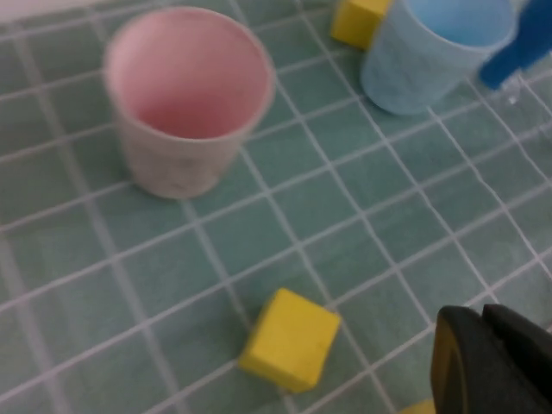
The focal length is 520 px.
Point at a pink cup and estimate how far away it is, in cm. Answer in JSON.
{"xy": [188, 72], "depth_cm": 29.0}
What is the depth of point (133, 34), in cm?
25.1
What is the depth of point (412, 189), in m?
0.380
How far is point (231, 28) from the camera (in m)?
0.263
